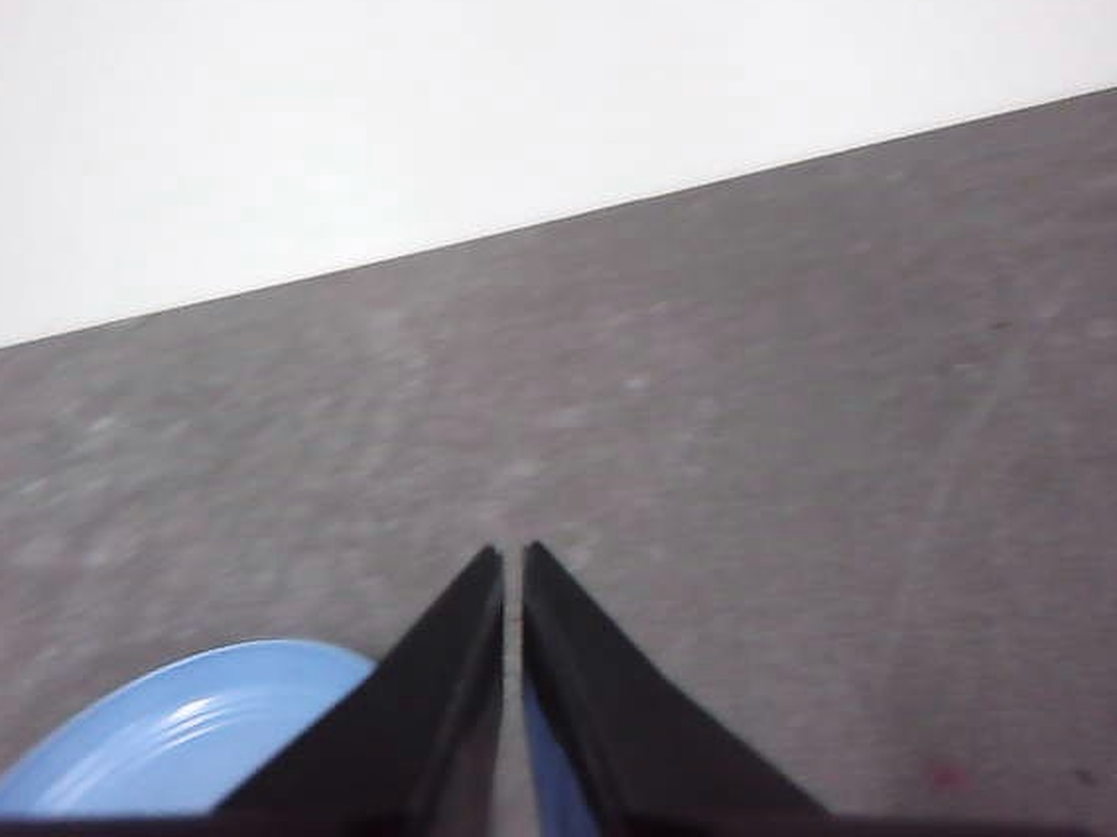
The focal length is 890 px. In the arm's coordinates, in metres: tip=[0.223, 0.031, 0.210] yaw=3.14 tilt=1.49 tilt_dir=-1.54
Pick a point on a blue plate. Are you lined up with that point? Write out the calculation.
Blue plate: pixel (178, 739)
Where the gripper would land if it went straight down: below the image
Offset right in the image ~ -0.203 m
Offset up in the image ~ 0.167 m
Image right, in the arm's axes = (cos(yaw), sin(yaw)) = (cos(3.14), sin(3.14)) = (-1.000, 0.002)
Image up, in the arm's axes = (-sin(yaw), cos(yaw)) = (-0.002, -1.000)
Move = offset right * image right + offset up * image up = -0.203 * (-1.000, 0.002) + 0.167 * (-0.002, -1.000) = (0.203, -0.167) m
New position = tip + move = (0.223, 0.031) + (0.203, -0.167) = (0.426, -0.136) m
Distance to move = sqrt(0.203**2 + (-0.167)**2) = 0.263 m
Lined up (within 0.02 m)? 0.263 >= 0.02, so no
